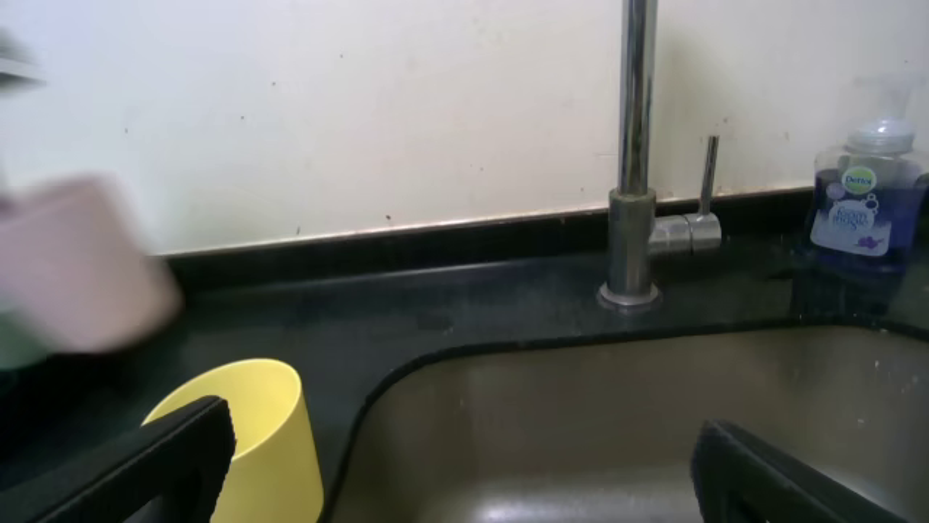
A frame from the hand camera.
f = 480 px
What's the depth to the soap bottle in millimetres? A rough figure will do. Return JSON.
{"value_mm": 389}
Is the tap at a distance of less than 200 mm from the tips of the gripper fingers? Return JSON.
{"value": false}
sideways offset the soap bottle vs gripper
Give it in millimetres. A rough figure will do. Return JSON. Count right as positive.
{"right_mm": 311}
